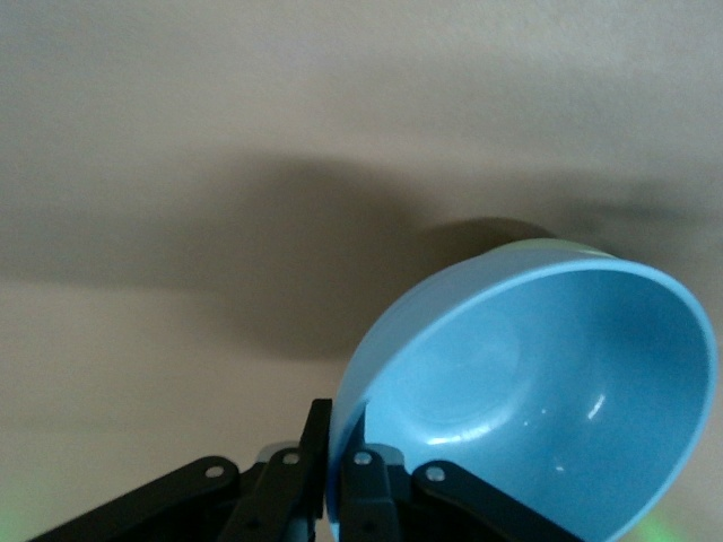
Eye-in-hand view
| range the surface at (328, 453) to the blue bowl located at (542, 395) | 11.5 cm |
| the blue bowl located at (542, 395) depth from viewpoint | 20.2 cm |
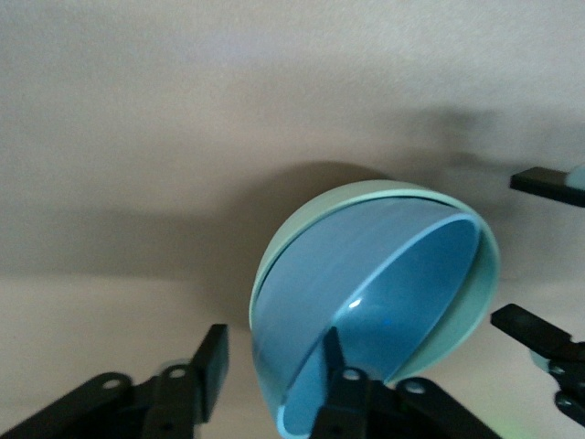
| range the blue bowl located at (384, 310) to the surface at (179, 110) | 17.3 cm |
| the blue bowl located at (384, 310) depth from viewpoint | 23.3 cm |
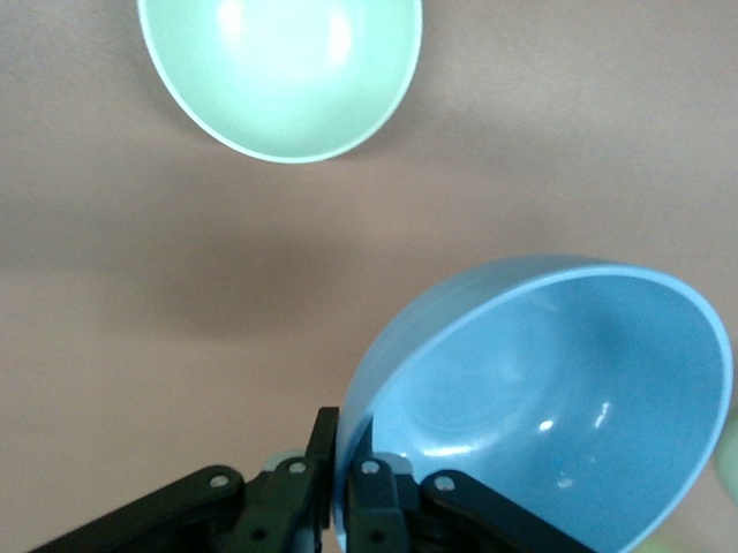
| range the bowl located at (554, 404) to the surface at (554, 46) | 24.0 cm |
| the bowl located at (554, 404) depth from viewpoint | 20.1 cm |
